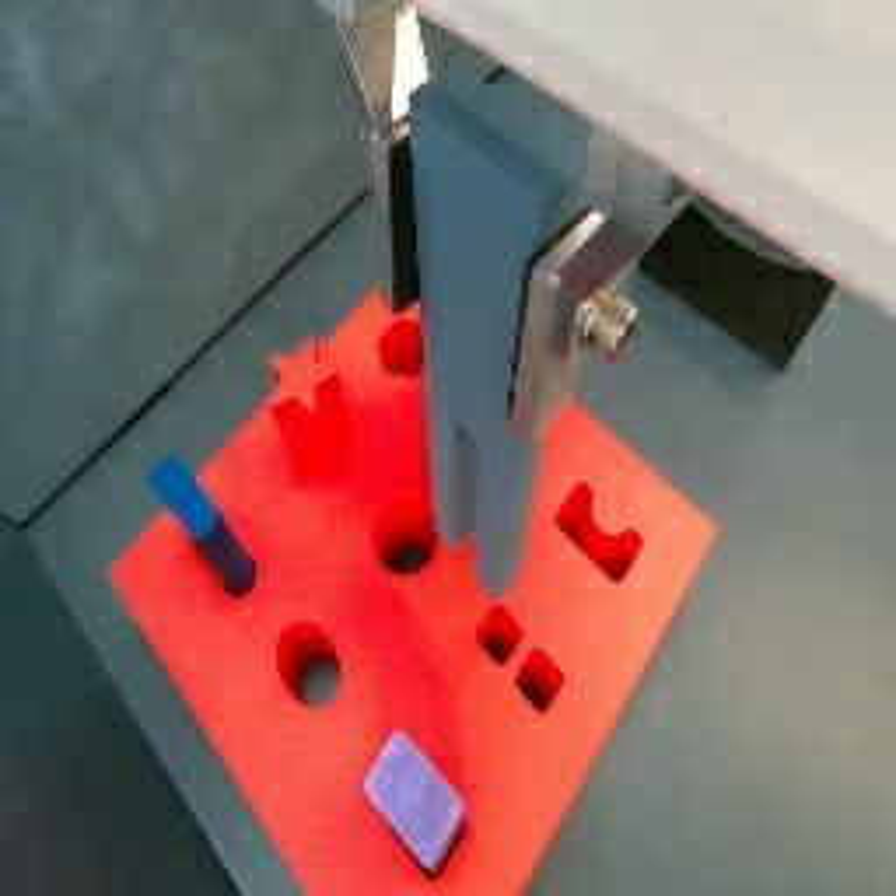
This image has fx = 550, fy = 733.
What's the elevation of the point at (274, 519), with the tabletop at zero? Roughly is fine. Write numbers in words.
five centimetres

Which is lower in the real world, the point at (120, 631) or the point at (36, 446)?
the point at (120, 631)

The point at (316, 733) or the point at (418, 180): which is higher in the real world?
the point at (418, 180)

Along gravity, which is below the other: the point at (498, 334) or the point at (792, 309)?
the point at (792, 309)

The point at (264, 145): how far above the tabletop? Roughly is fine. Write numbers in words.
five centimetres

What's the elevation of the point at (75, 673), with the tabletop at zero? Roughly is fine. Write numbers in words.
two centimetres

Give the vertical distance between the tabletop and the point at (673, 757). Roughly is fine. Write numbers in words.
zero centimetres

